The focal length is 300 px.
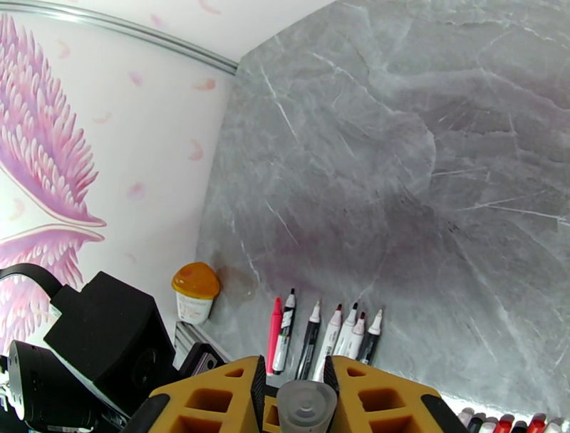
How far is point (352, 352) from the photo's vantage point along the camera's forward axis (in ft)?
1.01

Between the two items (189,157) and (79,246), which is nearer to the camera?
(79,246)

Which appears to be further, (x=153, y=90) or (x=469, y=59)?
(x=153, y=90)

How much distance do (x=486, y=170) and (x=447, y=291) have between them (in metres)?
0.12

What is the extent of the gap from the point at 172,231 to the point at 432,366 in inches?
26.37

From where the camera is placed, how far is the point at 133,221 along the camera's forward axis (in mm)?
667

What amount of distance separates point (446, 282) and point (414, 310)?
0.146 ft

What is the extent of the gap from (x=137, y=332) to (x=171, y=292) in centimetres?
72.7

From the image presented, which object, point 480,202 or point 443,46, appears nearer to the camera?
point 480,202

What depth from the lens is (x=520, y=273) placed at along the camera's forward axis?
20.1cm

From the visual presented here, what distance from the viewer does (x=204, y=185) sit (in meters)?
0.78

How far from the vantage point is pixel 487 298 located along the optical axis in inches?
8.71

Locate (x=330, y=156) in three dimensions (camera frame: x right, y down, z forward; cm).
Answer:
(5.1, -8.6, 41.2)

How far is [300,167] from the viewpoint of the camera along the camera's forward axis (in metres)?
0.46

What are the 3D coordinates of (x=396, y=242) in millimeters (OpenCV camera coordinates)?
(110, 26, 310)

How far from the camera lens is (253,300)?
0.49m

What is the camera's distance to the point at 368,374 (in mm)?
74
